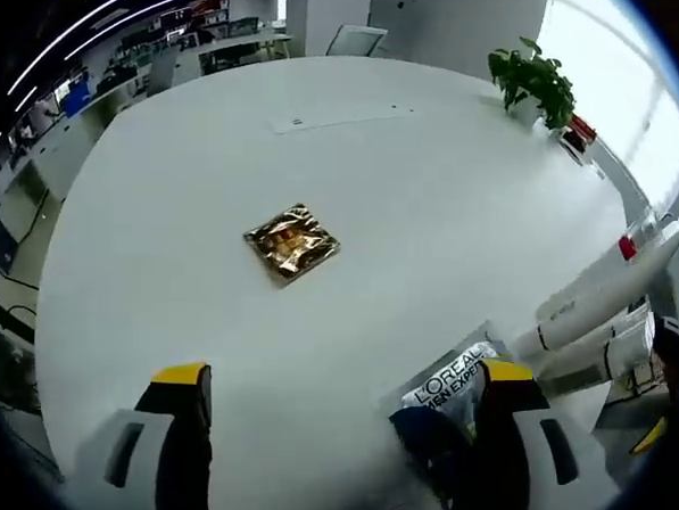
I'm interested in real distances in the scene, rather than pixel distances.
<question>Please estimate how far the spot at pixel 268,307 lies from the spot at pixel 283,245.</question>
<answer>approximately 56 mm</answer>
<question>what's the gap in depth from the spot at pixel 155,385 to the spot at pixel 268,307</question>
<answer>approximately 106 mm</answer>
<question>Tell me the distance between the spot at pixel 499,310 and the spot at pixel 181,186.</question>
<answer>approximately 368 mm</answer>
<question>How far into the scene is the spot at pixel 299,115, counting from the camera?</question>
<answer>approximately 340 mm</answer>
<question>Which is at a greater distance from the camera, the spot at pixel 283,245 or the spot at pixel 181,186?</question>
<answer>the spot at pixel 181,186</answer>
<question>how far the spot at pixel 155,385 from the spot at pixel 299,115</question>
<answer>approximately 392 mm</answer>
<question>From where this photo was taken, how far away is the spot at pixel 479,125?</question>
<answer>approximately 422 mm</answer>
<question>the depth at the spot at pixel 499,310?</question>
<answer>approximately 183 mm</answer>
